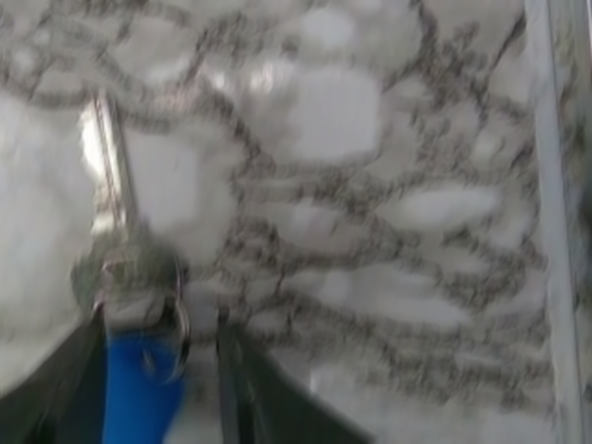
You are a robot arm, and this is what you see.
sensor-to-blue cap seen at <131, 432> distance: 6.1 inches
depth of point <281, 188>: 6.2 inches
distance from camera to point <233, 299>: 6.3 inches
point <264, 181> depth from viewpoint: 6.2 inches
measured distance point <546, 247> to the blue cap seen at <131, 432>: 3.9 inches
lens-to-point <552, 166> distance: 6.6 inches
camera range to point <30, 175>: 6.0 inches
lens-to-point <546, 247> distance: 6.6 inches
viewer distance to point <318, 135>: 6.2 inches
